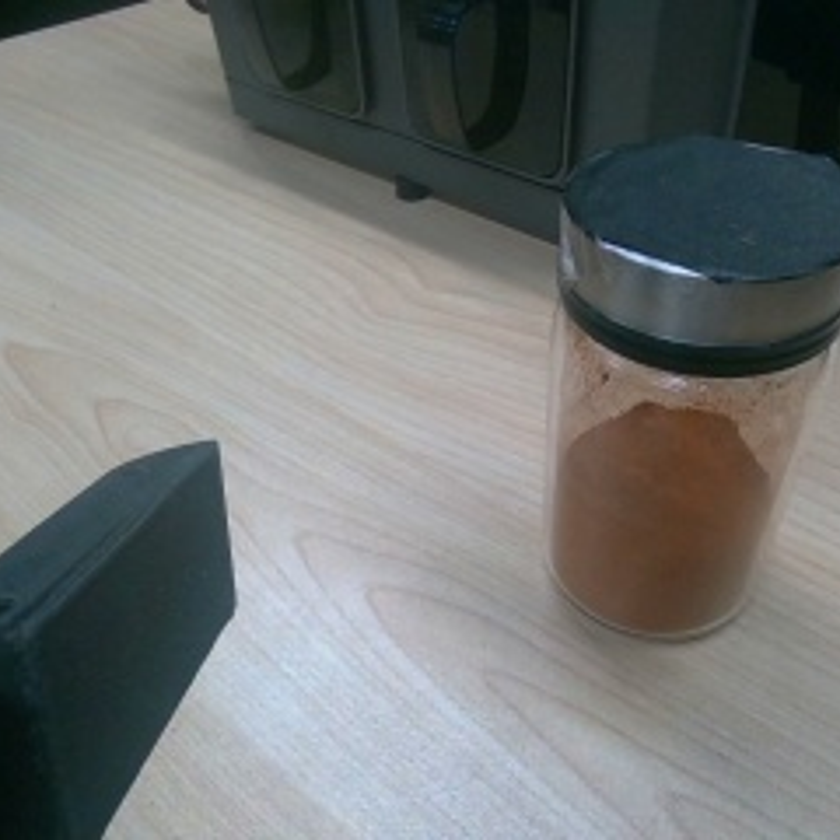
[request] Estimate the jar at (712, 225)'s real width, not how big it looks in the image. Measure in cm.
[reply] about 4.9cm
